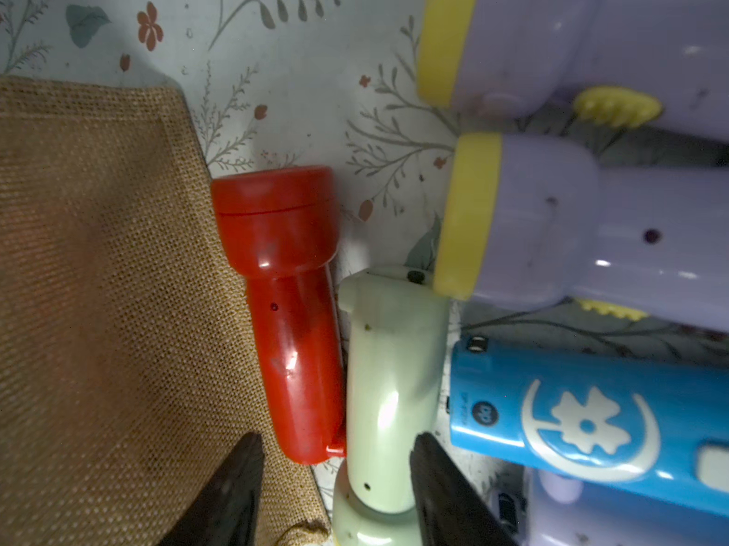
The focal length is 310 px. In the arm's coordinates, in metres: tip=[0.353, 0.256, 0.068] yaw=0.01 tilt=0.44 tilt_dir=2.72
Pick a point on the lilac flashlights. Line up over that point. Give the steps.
Lilac flashlights: pixel (632, 230)
Where the gripper would land: (367, 403)
Offset right in the picture ~ 0.062 m
Offset up in the picture ~ 0.064 m
Picture right, in the arm's axes = (cos(yaw), sin(yaw)) = (cos(0.01), sin(0.01)) = (1.000, 0.010)
Picture up, in the arm's axes = (-sin(yaw), cos(yaw)) = (-0.010, 1.000)
Move = offset right * picture right + offset up * picture up = 0.062 * (1.000, 0.010) + 0.064 * (-0.010, 1.000) = (0.061, 0.065) m
Target = tip + move = (0.353, 0.256) + (0.061, 0.065) = (0.414, 0.321) m
Distance to move = sqrt(0.061**2 + 0.065**2) = 0.089 m
Lined up before the move (within 0.02 m)? 0.089 >= 0.02, so no
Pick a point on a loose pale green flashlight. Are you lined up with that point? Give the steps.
Loose pale green flashlight: pixel (392, 366)
Where the gripper would land: (367, 403)
Offset right in the picture ~ 0.008 m
Offset up in the picture ~ 0.016 m
Picture right, in the arm's axes = (cos(yaw), sin(yaw)) = (cos(0.01), sin(0.01)) = (1.000, 0.010)
Picture up, in the arm's axes = (-sin(yaw), cos(yaw)) = (-0.010, 1.000)
Move = offset right * picture right + offset up * picture up = 0.008 * (1.000, 0.010) + 0.016 * (-0.010, 1.000) = (0.008, 0.016) m
Target = tip + move = (0.353, 0.256) + (0.008, 0.016) = (0.361, 0.272) m
Distance to move = sqrt(0.008**2 + 0.016**2) = 0.018 m
Lined up (within 0.02 m)? 0.018 < 0.02, so yes
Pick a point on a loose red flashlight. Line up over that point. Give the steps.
Loose red flashlight: pixel (285, 289)
Where the gripper would land: (367, 403)
Offset right in the picture ~ -0.031 m
Offset up in the picture ~ 0.038 m
Picture right, in the arm's axes = (cos(yaw), sin(yaw)) = (cos(0.01), sin(0.01)) = (1.000, 0.010)
Picture up, in the arm's axes = (-sin(yaw), cos(yaw)) = (-0.010, 1.000)
Move = offset right * picture right + offset up * picture up = -0.031 * (1.000, 0.010) + 0.038 * (-0.010, 1.000) = (-0.031, 0.038) m
Target = tip + move = (0.353, 0.256) + (-0.031, 0.038) = (0.322, 0.294) m
Distance to move = sqrt((-0.031)**2 + 0.038**2) = 0.049 m
Lined up before the move (within 0.02 m)? 0.049 >= 0.02, so no
